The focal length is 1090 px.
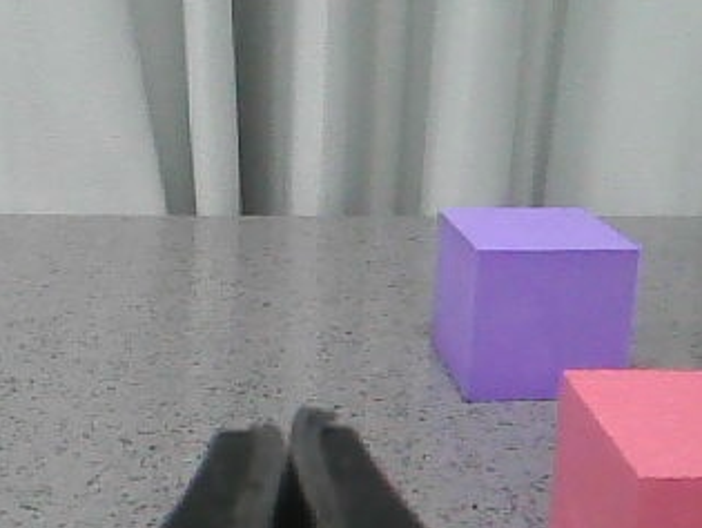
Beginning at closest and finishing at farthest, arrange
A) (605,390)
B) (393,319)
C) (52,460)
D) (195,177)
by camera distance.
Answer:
(605,390)
(52,460)
(393,319)
(195,177)

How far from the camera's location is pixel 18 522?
1.048ft

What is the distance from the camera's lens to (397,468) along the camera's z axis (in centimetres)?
36.2

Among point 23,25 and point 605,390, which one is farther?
point 23,25

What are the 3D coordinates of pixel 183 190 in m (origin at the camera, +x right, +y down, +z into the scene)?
(-0.104, -0.046, 0.673)

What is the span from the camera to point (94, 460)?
35.7 centimetres

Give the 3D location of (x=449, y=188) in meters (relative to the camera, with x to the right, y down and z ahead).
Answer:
(0.061, -0.047, 0.682)

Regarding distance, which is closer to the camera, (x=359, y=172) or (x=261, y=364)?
(x=261, y=364)

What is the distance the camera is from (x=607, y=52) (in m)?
0.679

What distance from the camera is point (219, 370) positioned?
432 mm

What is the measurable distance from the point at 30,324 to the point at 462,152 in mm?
304

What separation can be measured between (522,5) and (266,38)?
0.505 ft

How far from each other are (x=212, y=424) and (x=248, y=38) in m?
0.332

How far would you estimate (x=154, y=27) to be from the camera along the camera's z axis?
25.26 inches

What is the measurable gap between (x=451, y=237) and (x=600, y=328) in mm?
67

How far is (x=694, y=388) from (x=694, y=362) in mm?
184

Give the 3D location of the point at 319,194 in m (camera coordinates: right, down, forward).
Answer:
(-0.019, -0.043, 0.671)

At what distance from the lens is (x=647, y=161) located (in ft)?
2.272

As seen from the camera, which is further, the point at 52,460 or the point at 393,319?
the point at 393,319

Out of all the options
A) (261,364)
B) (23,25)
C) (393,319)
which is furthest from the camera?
(23,25)

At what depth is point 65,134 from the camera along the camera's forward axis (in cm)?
63.8

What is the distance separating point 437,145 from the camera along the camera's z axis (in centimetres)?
67.9

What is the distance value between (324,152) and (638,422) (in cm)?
41.7
